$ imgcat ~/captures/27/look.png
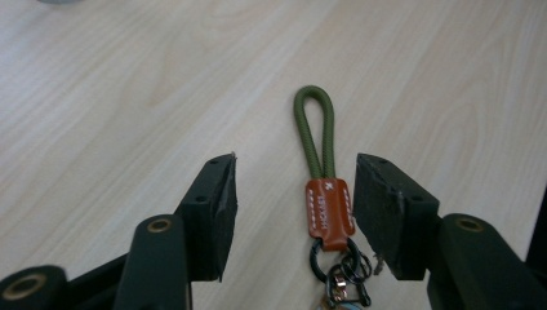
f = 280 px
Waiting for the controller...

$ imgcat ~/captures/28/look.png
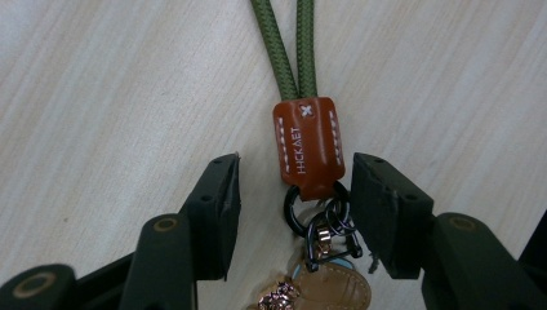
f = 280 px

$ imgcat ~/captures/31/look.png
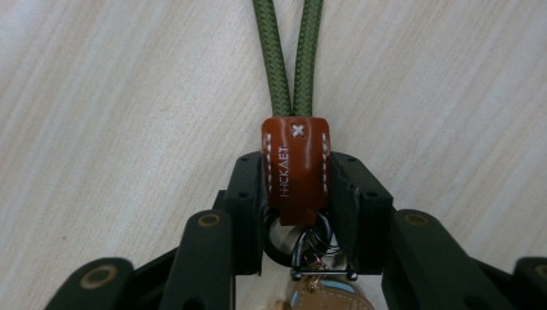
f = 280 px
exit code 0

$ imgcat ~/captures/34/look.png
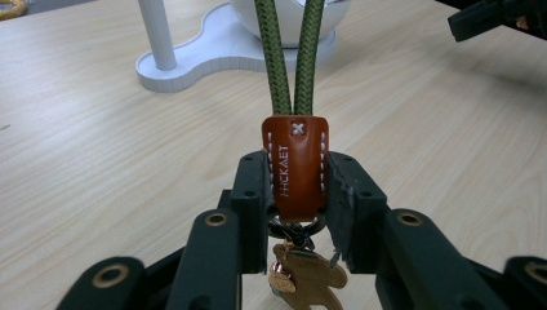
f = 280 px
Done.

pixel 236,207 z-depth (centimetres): 7.6
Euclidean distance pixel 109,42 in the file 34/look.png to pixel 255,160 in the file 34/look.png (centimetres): 32.0
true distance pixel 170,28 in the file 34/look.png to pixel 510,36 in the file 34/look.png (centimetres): 48.5
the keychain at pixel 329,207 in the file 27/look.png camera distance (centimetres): 15.0
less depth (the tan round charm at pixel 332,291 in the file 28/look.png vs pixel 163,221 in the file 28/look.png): pixel 163,221 in the file 28/look.png
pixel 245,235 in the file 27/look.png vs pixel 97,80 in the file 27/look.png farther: pixel 97,80 in the file 27/look.png
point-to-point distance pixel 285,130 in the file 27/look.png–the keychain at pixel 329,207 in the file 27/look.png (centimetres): 5.7
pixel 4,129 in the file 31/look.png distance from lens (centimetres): 10.7
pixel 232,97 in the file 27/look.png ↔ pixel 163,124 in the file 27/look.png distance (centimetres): 4.7
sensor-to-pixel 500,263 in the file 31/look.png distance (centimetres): 11.5
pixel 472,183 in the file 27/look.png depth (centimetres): 17.7
